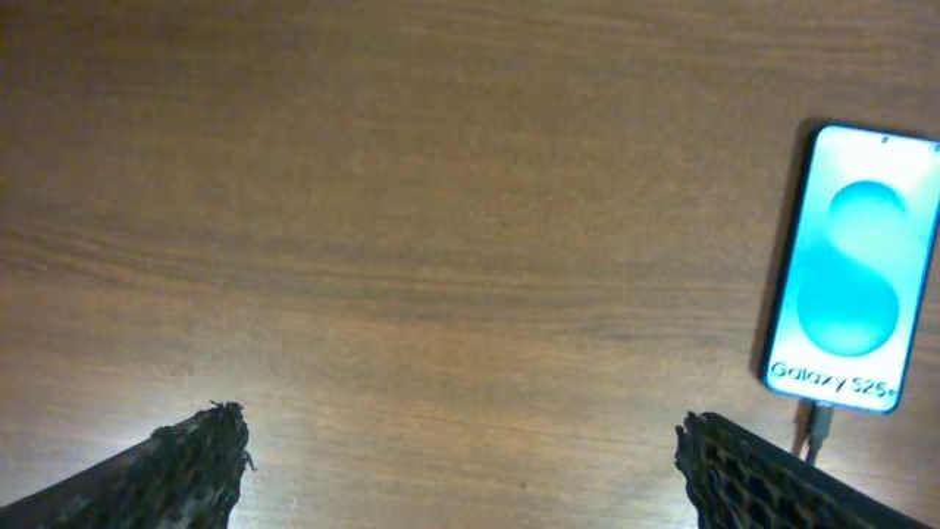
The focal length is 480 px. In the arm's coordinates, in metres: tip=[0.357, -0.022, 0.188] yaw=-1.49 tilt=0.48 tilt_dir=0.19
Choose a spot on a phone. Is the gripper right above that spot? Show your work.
Phone: pixel (862, 225)
Where the gripper would land: (486, 329)
Gap right in the image ≈ 0.218 m
Gap up in the image ≈ 0.065 m
Image right, in the arm's axes = (cos(yaw), sin(yaw)) = (cos(-1.49), sin(-1.49)) = (0.081, -0.997)
Image up, in the arm's axes = (-sin(yaw), cos(yaw)) = (0.997, 0.081)
Move = gap right * image right + gap up * image up = 0.218 * (0.081, -0.997) + 0.065 * (0.997, 0.081) = (0.082, -0.212) m
New position = tip + move = (0.357, -0.022) + (0.082, -0.212) = (0.439, -0.234) m
Length of the move = sqrt(0.082^2 + (-0.212)^2) = 0.227 m
Lined up (within 0.02 m)? 0.227 >= 0.02, so no
